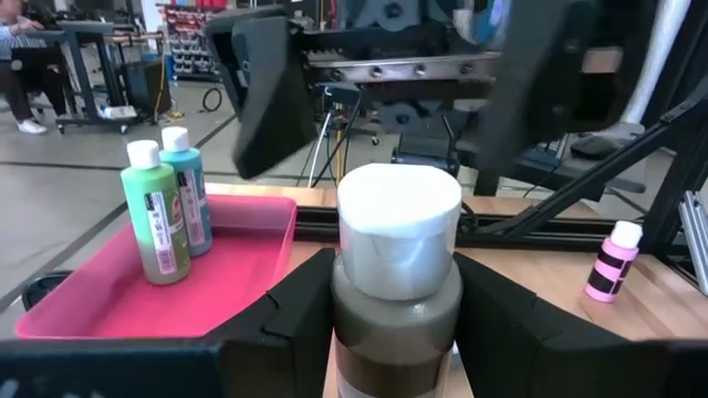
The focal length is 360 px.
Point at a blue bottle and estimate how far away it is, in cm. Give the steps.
Location: (185, 190)
Opposite edges: (172, 127), (209, 249)
Size in pixels = sqrt((209 - 172)**2 + (249 - 127)**2) = 127 px
Physical size ~ 16.0 cm
Depth = focal length * physical size / size in pixels = 360 * 16.0 / 127 = 45.4 cm
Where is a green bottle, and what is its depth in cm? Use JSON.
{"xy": [153, 219], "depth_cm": 37.4}
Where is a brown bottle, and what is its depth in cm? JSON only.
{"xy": [395, 275], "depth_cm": 7.3}
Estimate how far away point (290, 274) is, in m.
0.086
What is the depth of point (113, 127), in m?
3.555
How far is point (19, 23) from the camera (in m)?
3.086
